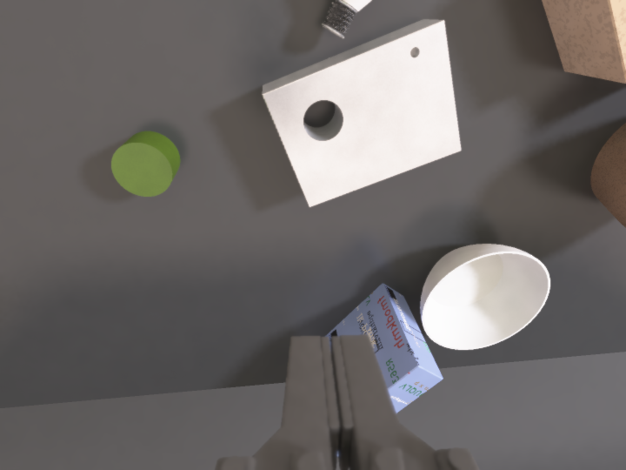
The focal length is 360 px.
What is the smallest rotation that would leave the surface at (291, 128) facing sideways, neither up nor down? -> around 90 deg
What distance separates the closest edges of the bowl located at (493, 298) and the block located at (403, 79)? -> around 9.4 cm
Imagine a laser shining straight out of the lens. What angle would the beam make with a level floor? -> around 58 deg
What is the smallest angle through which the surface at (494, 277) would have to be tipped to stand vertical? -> around 90 deg
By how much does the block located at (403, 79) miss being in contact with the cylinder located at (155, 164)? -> around 7.8 cm
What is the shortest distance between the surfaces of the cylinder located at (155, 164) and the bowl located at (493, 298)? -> around 23.1 cm
